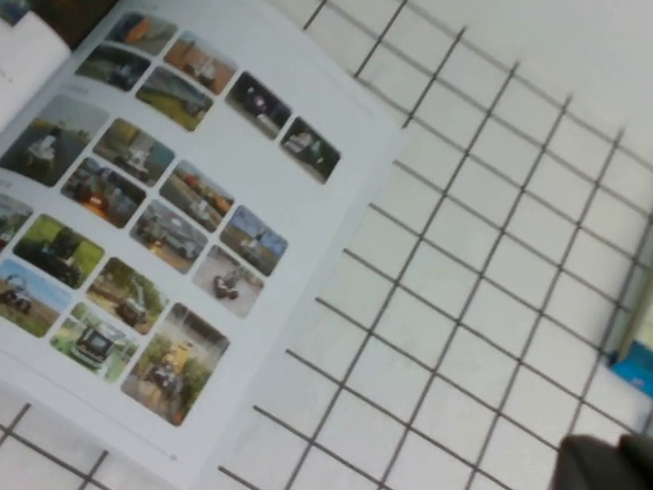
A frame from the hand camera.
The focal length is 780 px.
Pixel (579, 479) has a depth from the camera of 4.0 in.
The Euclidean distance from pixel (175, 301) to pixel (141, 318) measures 0.9 in.
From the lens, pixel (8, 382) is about 15.0 in away.
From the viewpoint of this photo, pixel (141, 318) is 16.7 in away.
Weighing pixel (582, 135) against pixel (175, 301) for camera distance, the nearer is pixel (175, 301).
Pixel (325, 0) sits 22.4 in from the camera.
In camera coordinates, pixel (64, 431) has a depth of 15.9 in.
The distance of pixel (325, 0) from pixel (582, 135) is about 8.5 in.
